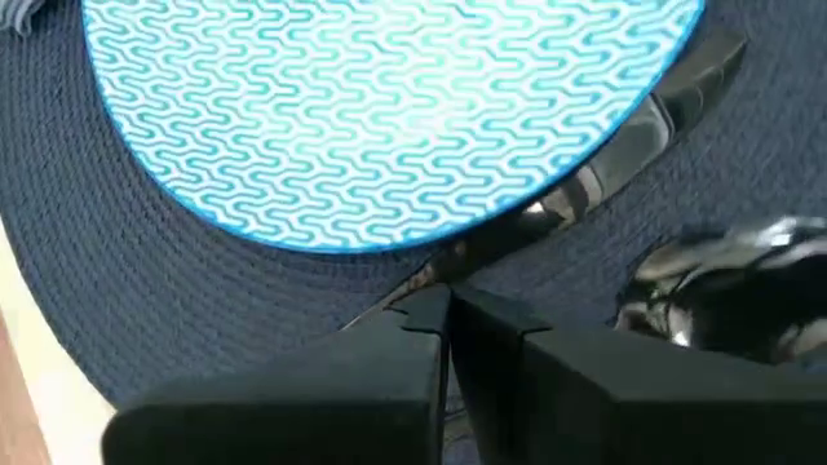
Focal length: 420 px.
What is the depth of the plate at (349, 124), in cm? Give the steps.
Actual size ≈ 16.6 cm
Edges: (116, 126), (617, 126)
Apparent size = 617 - 116 = 501 px
Distance = focal length × actual size / apparent size = 420 × 16.6 / 501 = 13.9 cm
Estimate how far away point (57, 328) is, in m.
0.19
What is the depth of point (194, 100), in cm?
15.2
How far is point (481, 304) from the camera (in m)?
0.08
